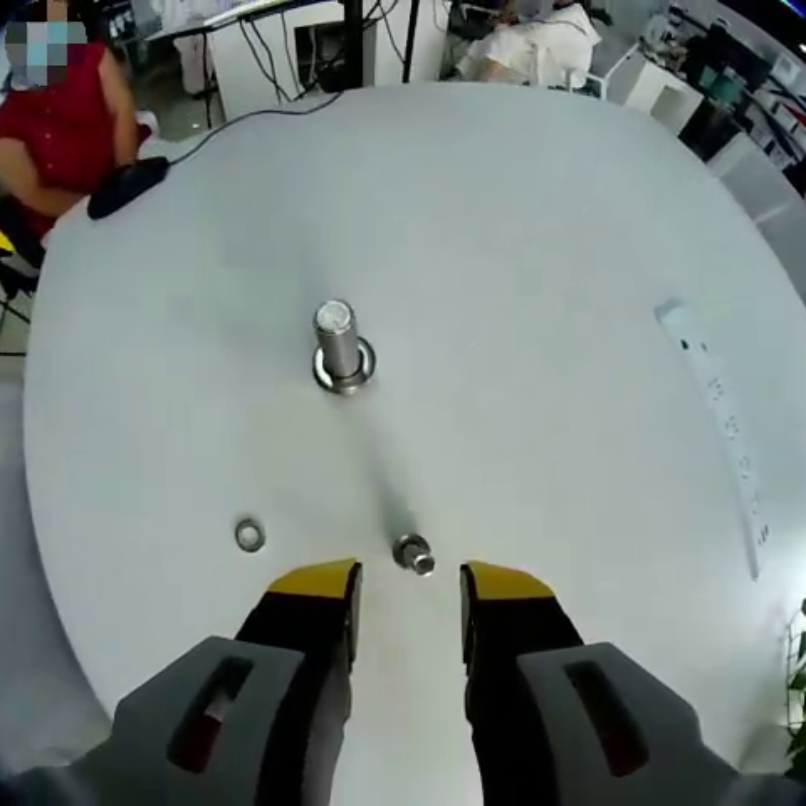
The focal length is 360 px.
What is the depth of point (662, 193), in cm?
32.0
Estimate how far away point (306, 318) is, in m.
0.227
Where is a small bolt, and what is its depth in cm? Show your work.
Position in the image: (415, 554)
Opposite edges: (393, 542), (434, 563)
Size in pixels = √((434 - 393)² + (563 - 542)²) = 46 px
Actual size ≈ 2.5 cm
Distance from the camera = focal length × actual size / size in pixels = 360 × 2.5 / 46 = 19.6 cm
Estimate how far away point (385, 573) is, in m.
0.187
